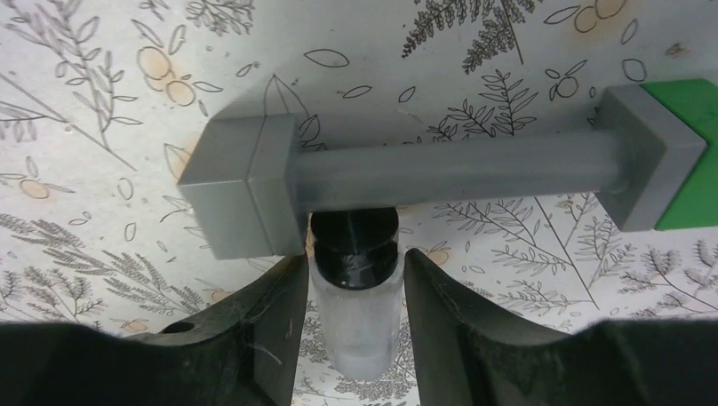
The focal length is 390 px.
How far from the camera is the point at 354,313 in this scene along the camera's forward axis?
0.441 ft

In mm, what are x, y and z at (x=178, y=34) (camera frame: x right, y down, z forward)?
(-49, -46, 104)

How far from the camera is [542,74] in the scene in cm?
11.4

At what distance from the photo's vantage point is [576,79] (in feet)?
0.377

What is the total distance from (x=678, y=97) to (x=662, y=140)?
0.022 m

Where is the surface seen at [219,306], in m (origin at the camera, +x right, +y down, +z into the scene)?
(-0.032, 0.024, 0.088)

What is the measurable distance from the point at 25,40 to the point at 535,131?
6.02 inches

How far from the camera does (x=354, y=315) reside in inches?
5.33

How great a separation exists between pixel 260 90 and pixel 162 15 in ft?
0.102

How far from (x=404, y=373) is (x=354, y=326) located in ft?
0.452

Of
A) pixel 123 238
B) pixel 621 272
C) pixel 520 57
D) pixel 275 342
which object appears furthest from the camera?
pixel 621 272

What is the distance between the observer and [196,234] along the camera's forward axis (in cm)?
15.9

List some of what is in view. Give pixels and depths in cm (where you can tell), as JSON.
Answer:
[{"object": "grey tube", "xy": [448, 167], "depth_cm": 11.0}, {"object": "small clear vial", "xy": [355, 318]}]

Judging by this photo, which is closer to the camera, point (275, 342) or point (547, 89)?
point (275, 342)

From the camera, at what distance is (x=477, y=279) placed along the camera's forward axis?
7.20 inches

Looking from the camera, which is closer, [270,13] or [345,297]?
[270,13]

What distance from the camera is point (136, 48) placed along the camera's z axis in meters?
0.106

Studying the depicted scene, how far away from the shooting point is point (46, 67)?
10.9 centimetres
